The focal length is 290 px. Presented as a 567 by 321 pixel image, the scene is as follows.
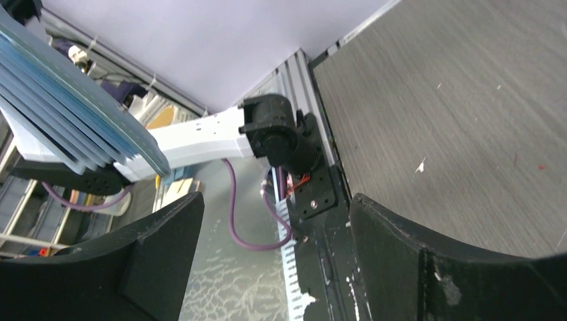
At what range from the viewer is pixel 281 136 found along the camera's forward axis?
386 mm

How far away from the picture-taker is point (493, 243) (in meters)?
0.28

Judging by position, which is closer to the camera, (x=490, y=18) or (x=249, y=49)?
(x=490, y=18)

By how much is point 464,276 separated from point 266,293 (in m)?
0.42

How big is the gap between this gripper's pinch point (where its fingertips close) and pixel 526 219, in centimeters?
26.9

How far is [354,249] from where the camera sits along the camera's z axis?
0.37m

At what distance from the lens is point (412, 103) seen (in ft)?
1.34

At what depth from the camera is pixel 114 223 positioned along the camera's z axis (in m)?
3.36

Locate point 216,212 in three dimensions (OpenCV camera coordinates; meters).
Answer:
(-0.134, 0.104, 0.617)

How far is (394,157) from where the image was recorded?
1.292ft

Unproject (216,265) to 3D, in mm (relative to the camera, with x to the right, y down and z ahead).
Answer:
(-119, 191, 547)

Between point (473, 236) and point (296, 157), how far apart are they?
237 mm

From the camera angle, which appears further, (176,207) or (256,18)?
(256,18)

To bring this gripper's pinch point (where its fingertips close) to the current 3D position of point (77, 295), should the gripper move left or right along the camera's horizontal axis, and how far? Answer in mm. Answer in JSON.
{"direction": "left", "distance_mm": 38}

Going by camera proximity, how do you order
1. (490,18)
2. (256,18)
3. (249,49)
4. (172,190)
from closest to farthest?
(490,18) < (256,18) < (249,49) < (172,190)

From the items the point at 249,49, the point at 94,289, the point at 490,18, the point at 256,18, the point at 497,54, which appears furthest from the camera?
the point at 249,49

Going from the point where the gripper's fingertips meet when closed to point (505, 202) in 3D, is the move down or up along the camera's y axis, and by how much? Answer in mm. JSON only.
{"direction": "down", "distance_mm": 21}

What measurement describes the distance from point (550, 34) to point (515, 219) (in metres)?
0.22

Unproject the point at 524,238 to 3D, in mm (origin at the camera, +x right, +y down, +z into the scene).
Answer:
(228, 69, 266)

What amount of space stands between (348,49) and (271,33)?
185 mm

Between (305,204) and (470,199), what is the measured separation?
21.8cm

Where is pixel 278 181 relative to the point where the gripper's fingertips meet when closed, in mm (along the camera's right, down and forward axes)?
(0, 14, 379)

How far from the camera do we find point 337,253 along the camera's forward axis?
38.9cm

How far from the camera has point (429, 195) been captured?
0.34 m

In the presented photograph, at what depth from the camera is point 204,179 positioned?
71.9cm

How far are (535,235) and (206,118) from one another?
39.0cm

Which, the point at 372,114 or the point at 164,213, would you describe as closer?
the point at 164,213
